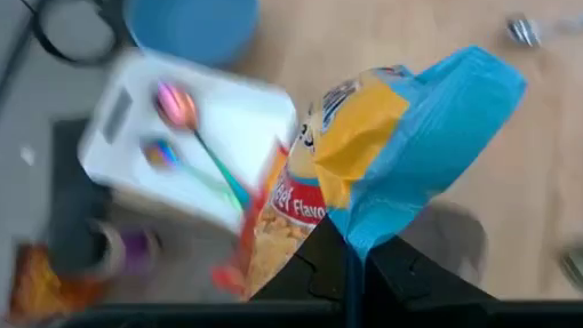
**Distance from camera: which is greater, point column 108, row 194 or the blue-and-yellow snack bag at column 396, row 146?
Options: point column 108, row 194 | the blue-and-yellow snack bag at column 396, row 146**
point column 108, row 194

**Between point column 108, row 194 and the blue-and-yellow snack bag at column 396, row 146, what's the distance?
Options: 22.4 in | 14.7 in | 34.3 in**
14.7 in

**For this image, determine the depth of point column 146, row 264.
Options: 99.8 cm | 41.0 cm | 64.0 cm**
41.0 cm

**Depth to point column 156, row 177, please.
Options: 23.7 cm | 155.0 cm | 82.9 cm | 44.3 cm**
44.3 cm

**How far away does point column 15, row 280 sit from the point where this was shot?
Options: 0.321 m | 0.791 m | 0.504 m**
0.321 m

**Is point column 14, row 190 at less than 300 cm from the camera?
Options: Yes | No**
Yes

